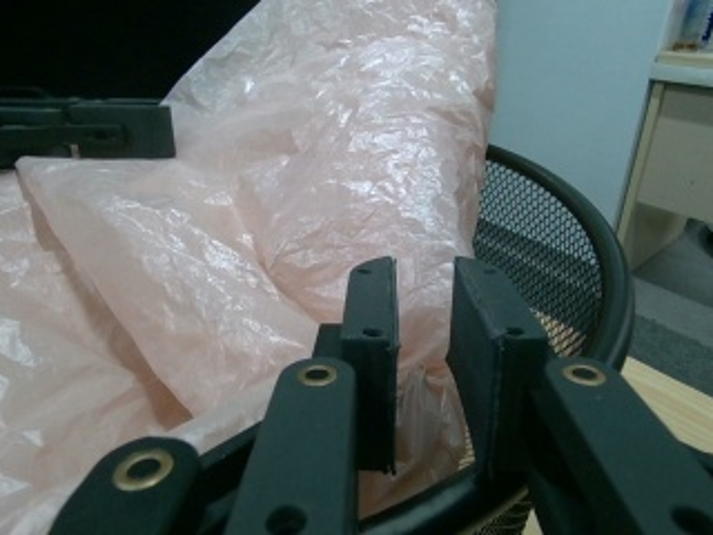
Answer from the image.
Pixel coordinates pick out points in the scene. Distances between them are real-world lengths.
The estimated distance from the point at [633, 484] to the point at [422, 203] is 0.12 m.
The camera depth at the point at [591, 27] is 1.33 m.
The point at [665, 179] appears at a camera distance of 1.35 m.
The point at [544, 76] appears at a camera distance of 1.49 m.
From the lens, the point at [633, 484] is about 0.05 m away.
